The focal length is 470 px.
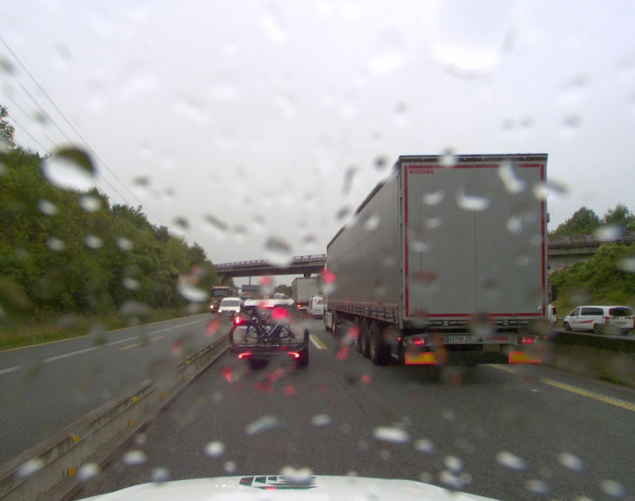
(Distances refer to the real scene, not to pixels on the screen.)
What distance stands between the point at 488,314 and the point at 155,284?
43.1 metres

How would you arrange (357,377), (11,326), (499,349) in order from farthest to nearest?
(11,326), (499,349), (357,377)

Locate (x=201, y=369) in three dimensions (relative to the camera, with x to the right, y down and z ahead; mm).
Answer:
(-2415, 2407, 9166)

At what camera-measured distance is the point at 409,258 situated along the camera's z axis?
8207 mm

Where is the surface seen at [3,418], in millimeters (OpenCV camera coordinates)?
(-4213, 2198, 5632)

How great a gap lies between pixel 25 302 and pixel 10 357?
10695 millimetres

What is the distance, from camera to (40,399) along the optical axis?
6.72 m

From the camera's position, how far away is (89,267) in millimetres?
29032

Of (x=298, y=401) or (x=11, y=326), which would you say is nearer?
(x=298, y=401)

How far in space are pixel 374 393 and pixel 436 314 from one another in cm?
170

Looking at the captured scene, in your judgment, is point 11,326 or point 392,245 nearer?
point 392,245

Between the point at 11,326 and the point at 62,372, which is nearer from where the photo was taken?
the point at 62,372

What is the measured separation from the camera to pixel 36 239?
2931cm

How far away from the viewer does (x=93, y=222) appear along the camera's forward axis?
41.4m

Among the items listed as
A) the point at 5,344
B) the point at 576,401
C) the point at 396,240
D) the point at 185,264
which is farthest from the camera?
the point at 185,264

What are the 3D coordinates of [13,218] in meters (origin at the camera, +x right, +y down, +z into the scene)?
(-18.23, -1.92, 26.33)

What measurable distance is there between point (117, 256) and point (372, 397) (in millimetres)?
32292

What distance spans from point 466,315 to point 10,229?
1101 inches

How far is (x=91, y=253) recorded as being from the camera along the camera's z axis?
33.3 m

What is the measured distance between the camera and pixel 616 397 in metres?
7.41

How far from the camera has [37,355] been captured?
40.7 ft

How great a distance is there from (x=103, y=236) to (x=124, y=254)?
7.74 meters

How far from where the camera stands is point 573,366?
9967 mm
